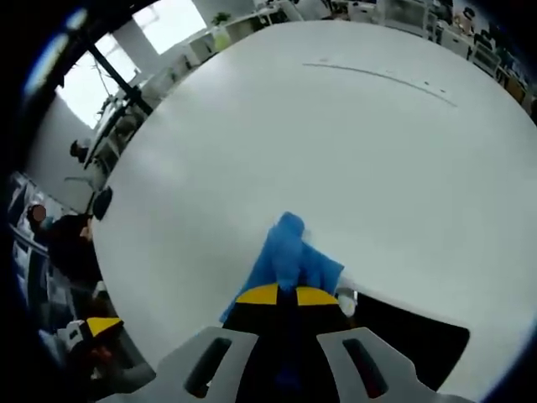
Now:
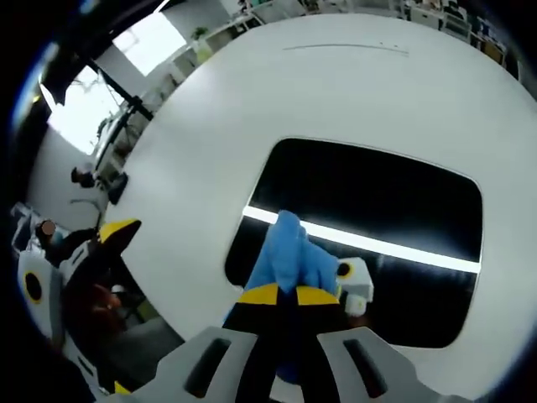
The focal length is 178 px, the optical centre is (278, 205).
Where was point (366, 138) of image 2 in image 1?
[377, 274]
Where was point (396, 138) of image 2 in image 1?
[412, 276]
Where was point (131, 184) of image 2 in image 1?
[114, 205]
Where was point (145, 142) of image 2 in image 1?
[132, 153]
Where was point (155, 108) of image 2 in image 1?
[163, 92]
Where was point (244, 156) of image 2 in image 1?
[225, 252]
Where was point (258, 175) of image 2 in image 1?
[239, 288]
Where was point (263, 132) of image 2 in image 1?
[251, 221]
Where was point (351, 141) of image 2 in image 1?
[358, 276]
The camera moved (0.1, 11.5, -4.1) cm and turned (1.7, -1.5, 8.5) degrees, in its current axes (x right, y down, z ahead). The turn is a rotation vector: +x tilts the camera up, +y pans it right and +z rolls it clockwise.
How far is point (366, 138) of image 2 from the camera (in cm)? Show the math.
Match in image 1: (377, 274)
Lens distortion: too large to triangulate
Depth ≈ 15.7 cm
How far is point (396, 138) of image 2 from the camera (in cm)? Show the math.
Match in image 1: (412, 276)
Lens distortion: too large to triangulate
Depth ≈ 14.5 cm
